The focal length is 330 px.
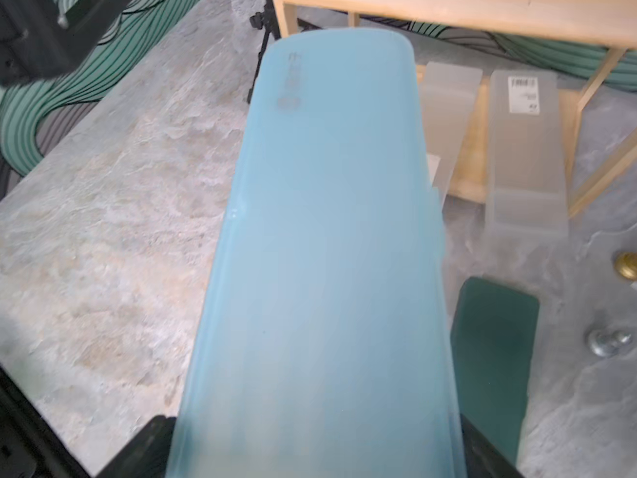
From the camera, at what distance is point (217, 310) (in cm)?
10.5

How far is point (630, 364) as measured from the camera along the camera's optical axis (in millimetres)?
337

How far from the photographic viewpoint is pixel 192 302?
393mm

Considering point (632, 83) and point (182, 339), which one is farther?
point (632, 83)

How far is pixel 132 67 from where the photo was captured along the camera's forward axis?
0.60 meters

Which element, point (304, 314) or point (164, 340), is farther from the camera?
point (164, 340)

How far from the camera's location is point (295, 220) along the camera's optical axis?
0.389 ft

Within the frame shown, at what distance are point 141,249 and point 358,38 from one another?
15.04 inches

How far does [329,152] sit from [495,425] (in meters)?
0.31

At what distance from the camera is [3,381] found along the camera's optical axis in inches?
14.79

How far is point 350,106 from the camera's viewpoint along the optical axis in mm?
144

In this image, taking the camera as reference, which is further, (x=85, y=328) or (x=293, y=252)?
(x=85, y=328)

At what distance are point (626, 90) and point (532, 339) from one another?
36.8 centimetres

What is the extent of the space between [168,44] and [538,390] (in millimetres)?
707

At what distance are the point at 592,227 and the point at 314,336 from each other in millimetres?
427

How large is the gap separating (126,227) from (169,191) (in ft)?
0.24

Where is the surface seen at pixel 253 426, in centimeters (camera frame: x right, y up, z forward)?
(-1.9, -4.9, 9.1)

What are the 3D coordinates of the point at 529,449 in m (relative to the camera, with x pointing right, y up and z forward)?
(0.194, -0.183, 0.314)

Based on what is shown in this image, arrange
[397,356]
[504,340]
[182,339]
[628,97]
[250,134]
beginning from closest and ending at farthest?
[397,356] → [250,134] → [504,340] → [182,339] → [628,97]

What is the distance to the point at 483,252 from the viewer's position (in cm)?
39.0

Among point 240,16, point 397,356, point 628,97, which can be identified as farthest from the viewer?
point 240,16

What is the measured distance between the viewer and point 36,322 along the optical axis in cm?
40.0

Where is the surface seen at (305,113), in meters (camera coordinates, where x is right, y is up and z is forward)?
(-0.006, 0.050, 0.143)
